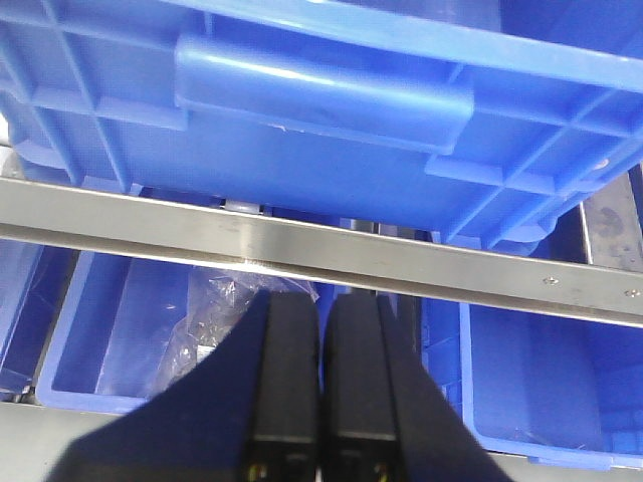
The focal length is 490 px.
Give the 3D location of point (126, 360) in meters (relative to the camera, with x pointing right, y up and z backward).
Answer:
(-0.270, -0.210, -0.738)

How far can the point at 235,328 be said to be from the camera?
0.100m

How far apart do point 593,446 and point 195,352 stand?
2.108 feet

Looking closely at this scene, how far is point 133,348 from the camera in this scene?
2.451 ft

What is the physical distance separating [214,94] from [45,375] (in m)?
0.512

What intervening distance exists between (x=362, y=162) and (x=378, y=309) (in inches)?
5.73

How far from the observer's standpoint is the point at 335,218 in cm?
31.3

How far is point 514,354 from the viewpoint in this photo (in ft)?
2.789

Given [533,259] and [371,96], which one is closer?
[371,96]

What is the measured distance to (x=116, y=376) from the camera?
72.5 cm

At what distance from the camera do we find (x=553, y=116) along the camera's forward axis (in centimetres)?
20.1

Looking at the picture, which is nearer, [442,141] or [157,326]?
[442,141]

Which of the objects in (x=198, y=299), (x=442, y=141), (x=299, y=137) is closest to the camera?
(x=442, y=141)

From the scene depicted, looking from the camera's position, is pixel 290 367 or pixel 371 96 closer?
pixel 290 367

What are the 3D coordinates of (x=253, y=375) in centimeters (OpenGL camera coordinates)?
(-0.9, -2.7, -8.5)

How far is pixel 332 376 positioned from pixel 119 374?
0.726 m

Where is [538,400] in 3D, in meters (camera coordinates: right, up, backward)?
(0.375, -0.297, -0.819)

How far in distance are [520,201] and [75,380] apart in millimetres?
592

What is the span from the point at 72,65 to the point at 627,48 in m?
0.273

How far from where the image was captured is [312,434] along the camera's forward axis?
75 millimetres

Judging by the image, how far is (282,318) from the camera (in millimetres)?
106

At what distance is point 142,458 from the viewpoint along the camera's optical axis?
2.51 inches

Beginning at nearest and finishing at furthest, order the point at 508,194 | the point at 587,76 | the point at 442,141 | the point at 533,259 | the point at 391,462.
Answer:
1. the point at 391,462
2. the point at 587,76
3. the point at 442,141
4. the point at 508,194
5. the point at 533,259
